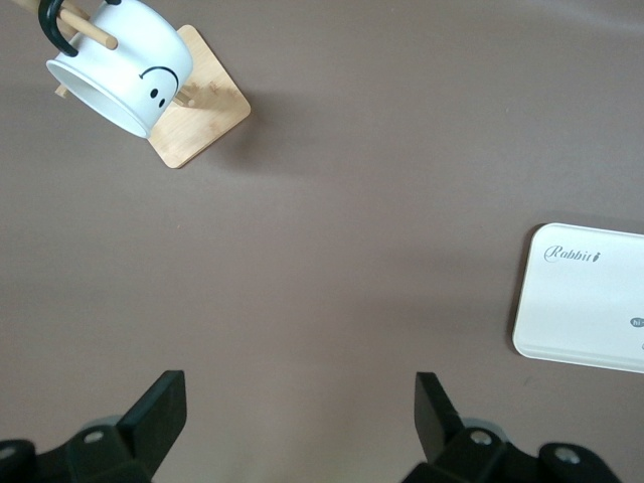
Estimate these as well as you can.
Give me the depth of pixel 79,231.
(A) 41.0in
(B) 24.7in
B

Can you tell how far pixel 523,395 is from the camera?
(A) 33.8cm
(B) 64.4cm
B

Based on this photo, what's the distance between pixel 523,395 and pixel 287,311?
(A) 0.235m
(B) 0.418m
B

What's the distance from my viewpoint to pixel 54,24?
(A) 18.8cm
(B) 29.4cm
B

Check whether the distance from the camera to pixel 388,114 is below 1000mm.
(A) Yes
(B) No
A

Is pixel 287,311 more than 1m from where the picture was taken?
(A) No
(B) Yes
A

